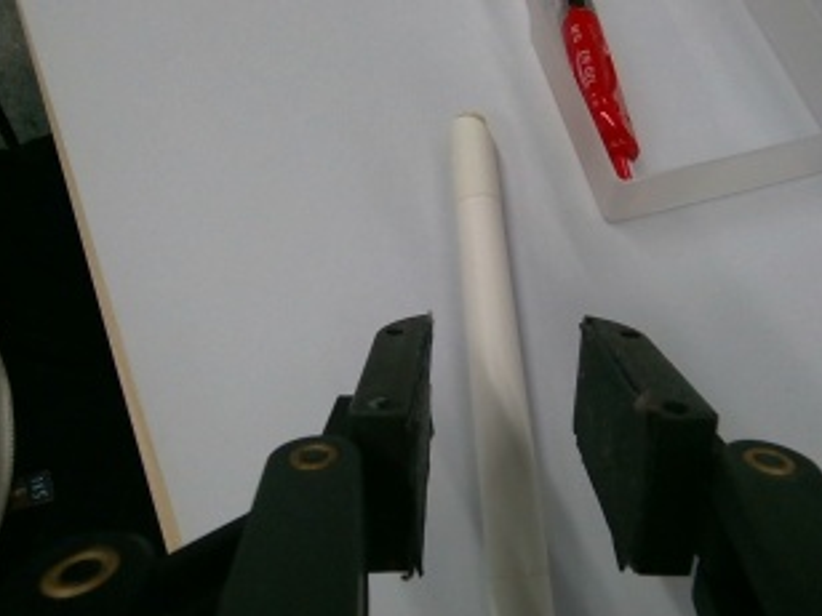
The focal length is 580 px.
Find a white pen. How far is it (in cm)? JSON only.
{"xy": [489, 308], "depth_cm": 14.4}
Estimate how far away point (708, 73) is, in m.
0.17
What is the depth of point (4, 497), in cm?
25.1
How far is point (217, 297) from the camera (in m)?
0.16
